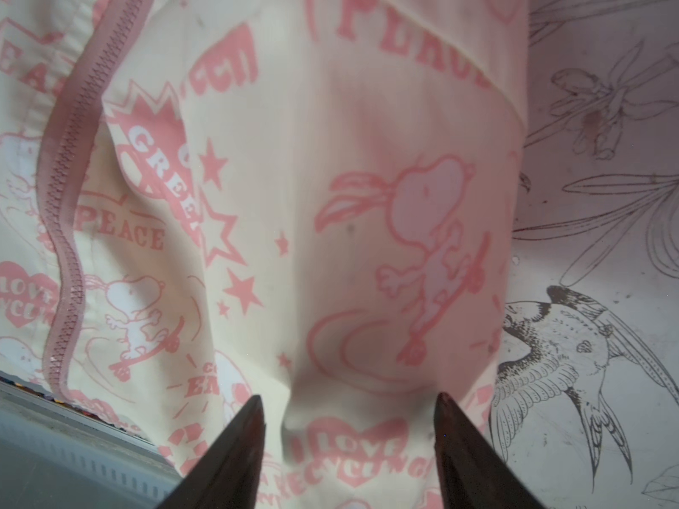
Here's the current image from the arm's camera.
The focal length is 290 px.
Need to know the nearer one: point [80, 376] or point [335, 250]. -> point [335, 250]
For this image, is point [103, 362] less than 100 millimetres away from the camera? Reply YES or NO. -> NO
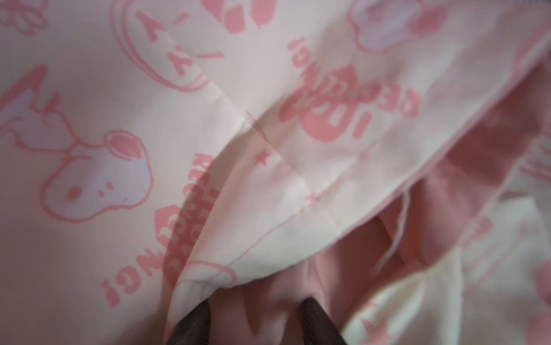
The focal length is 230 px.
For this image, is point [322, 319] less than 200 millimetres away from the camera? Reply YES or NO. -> YES
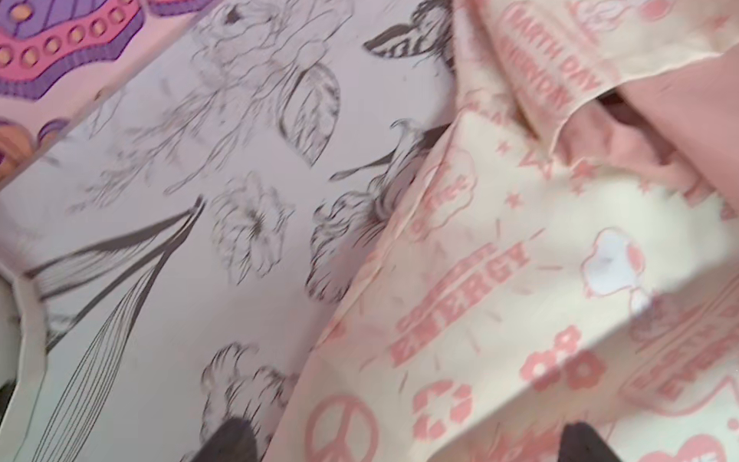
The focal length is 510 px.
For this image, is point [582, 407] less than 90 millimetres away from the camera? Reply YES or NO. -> NO
